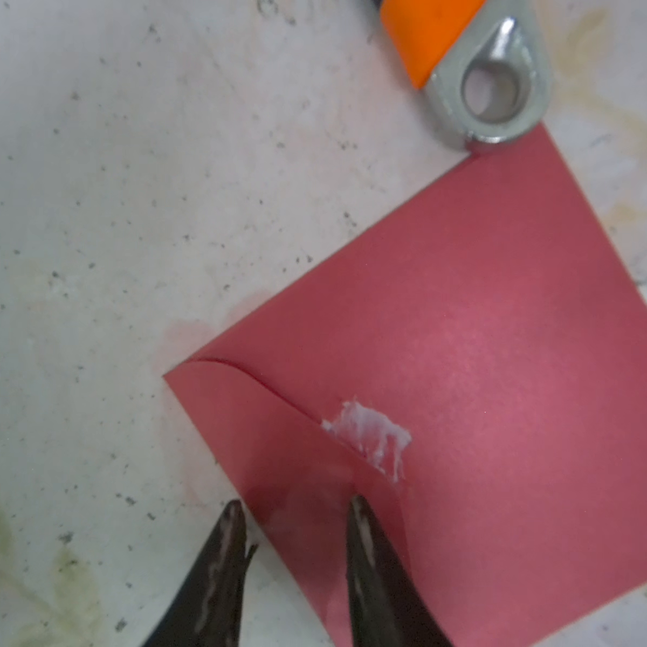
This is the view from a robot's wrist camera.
Up or down in my own frame, to aim at the red envelope near [473, 327]?
=> Up, toward the red envelope near [473, 327].
what sideways move puts the gripper in line with the red envelope near [473, 327]? No need to be exact.
=> For the red envelope near [473, 327]: 4 cm to the right.
What depth does the camera see the red envelope near [473, 327] at? No need to be exact.
=> About 9 cm.
